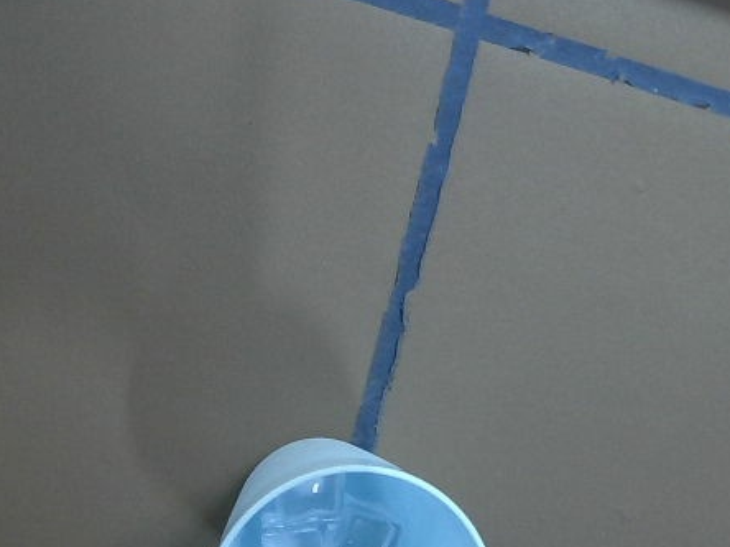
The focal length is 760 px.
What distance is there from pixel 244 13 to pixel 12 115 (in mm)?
87

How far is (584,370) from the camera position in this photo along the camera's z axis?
293 millimetres

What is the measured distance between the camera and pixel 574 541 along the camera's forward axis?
292 millimetres

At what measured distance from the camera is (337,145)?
0.905 feet

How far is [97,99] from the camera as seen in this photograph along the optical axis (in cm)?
26.1

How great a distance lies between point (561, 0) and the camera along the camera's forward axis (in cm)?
29.1

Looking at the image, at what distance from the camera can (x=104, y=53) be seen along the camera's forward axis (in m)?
0.261

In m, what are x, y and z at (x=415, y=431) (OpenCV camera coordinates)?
(0.018, 0.058, 0.281)

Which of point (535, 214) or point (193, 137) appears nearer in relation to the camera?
point (193, 137)

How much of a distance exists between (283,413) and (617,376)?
128 mm

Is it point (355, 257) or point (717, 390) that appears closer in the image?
point (355, 257)

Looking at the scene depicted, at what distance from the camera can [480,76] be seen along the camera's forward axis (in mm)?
285

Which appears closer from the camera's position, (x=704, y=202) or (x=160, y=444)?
(x=160, y=444)

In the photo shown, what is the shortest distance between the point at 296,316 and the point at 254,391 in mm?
31

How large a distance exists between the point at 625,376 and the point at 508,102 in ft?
0.372

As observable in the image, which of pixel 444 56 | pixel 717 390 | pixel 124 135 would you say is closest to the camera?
pixel 124 135

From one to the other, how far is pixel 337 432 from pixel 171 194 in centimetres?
10.4

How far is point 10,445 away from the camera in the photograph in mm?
256

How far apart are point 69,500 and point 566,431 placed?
0.183 metres

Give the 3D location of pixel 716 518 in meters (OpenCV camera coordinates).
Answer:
(0.138, 0.097, 0.303)

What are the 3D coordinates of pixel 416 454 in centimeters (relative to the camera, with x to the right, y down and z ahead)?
(1.9, 6.7, 28.1)

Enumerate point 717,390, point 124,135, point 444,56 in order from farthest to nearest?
point 717,390 → point 444,56 → point 124,135

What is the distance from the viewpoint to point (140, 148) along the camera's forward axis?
263 millimetres
